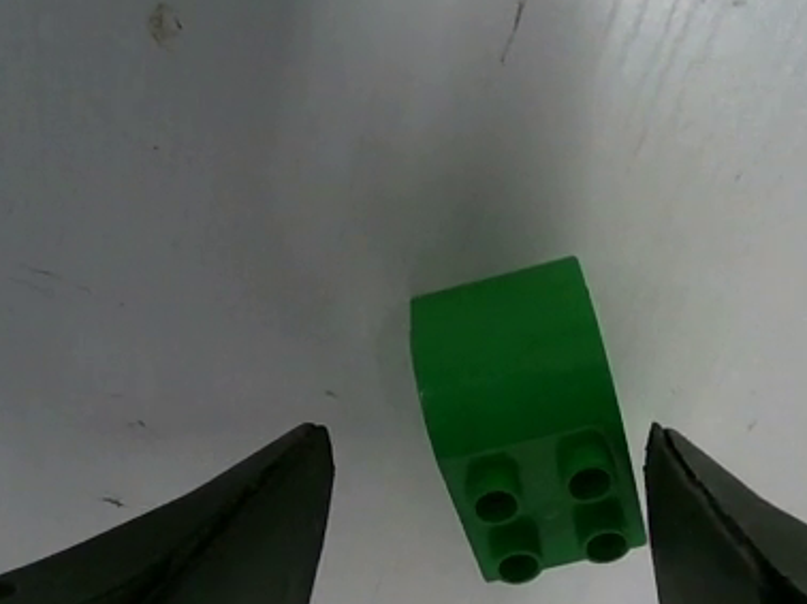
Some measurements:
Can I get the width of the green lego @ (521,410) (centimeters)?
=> Somewhere near 3.1cm.
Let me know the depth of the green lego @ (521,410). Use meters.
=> I'd say 0.135m.
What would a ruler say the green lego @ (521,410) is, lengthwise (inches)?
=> 2.1in end to end.
